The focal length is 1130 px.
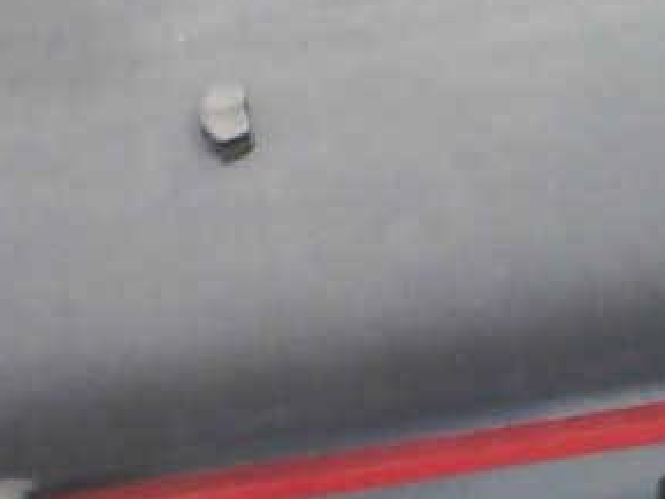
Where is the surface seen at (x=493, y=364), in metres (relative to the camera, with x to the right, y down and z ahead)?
(0.089, 0.063, 0.623)

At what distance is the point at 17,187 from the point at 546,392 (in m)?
0.373

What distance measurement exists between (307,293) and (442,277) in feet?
0.253

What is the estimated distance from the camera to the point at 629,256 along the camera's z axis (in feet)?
2.109

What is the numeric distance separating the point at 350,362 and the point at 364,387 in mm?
16

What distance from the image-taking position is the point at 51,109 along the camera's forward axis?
0.859m

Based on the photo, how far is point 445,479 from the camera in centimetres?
156.8

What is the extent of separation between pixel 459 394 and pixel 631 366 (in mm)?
99

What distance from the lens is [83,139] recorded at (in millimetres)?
812

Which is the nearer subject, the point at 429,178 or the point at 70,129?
the point at 429,178

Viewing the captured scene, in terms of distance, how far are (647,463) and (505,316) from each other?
3.412ft

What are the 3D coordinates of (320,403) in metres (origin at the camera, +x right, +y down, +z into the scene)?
(-0.006, 0.084, 0.617)

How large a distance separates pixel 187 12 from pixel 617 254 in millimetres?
523

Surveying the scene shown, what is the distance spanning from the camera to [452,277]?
2.094ft

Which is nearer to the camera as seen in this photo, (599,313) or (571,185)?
(599,313)

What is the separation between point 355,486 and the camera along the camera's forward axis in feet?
4.687

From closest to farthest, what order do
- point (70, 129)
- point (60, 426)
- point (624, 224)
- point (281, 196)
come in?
point (60, 426)
point (624, 224)
point (281, 196)
point (70, 129)

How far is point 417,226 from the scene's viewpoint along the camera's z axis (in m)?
0.679

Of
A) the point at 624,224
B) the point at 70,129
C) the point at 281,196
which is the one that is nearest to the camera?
the point at 624,224

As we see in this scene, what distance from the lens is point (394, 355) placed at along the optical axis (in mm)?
616

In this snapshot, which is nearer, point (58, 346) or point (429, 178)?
point (58, 346)

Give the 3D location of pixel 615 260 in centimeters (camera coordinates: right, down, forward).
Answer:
(16.0, 0.7, 64.0)

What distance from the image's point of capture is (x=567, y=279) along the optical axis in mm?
633
